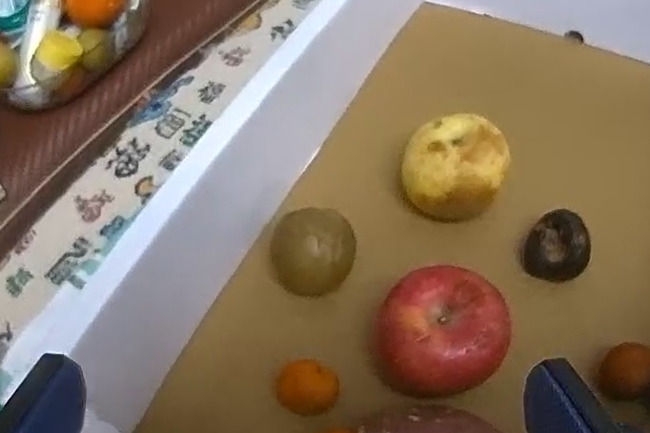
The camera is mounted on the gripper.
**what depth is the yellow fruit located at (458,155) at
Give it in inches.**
13.1 inches.

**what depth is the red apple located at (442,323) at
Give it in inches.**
10.5 inches.

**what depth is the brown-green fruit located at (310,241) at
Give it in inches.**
12.5 inches.

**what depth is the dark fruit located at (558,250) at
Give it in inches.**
12.5 inches.

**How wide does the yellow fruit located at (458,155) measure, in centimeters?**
6.4 centimeters.

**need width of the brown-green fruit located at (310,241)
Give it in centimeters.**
4.8 centimeters.

